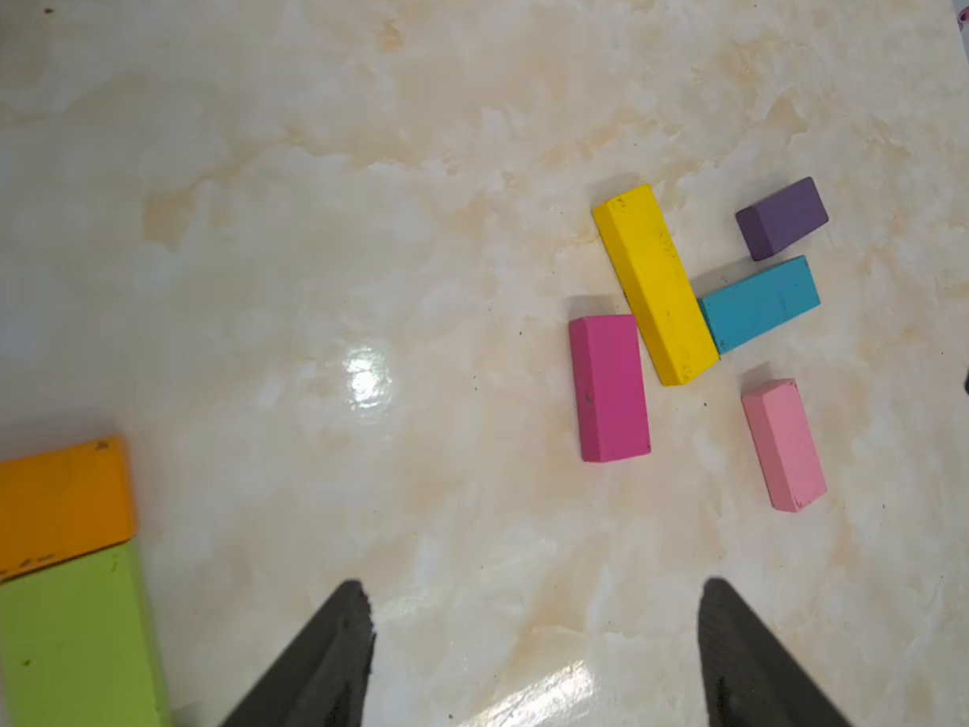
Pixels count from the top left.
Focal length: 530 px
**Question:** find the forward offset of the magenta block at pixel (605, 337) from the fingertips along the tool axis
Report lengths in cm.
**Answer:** The magenta block at pixel (605, 337): 14.7 centimetres.

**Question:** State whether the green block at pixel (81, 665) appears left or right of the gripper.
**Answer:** Easy: left.

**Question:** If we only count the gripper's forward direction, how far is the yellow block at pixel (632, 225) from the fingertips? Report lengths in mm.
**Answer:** 187 millimetres forward.

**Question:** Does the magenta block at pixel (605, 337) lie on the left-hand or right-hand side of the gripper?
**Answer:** From what I can see, right.

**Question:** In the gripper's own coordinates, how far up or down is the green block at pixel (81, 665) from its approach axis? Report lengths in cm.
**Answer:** It's 5.6 centimetres down in the gripper's frame.

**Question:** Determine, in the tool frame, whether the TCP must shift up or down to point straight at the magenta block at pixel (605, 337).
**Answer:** It's down.

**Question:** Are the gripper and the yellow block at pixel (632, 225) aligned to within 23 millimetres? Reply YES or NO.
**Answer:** NO

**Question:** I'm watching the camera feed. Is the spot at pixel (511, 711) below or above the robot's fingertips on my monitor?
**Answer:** In the image, the spot at pixel (511, 711) is below the robot's fingertips.

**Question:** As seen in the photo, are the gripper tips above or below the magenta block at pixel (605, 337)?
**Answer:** The gripper tips appear below the magenta block at pixel (605, 337) in the photo.

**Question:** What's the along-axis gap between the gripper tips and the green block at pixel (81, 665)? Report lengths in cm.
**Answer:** It's 2.5 centimetres.

